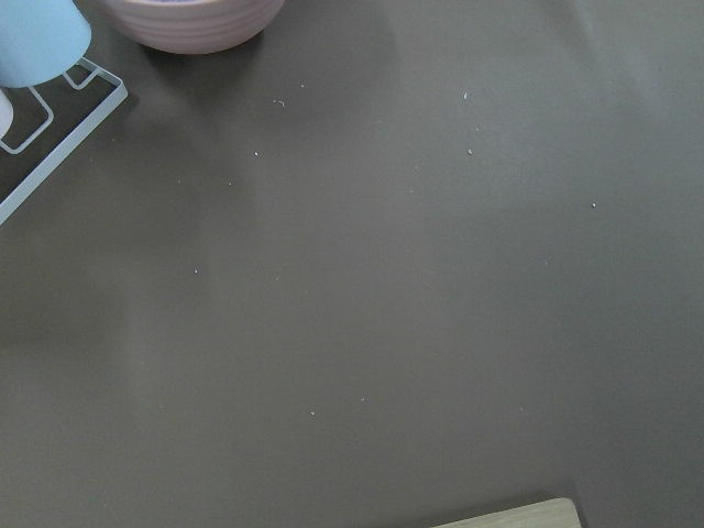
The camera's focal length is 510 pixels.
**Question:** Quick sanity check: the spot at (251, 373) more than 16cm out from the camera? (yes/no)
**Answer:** Yes

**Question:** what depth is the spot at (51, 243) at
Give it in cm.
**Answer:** 37.6cm

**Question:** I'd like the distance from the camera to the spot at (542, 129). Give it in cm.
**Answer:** 46.0cm

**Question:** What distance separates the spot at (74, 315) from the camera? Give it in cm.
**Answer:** 35.9cm

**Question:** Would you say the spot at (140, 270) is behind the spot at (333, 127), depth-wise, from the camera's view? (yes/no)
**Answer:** No

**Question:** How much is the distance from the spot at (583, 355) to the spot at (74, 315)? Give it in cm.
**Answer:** 37.2cm

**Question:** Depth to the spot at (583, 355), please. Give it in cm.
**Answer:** 38.6cm

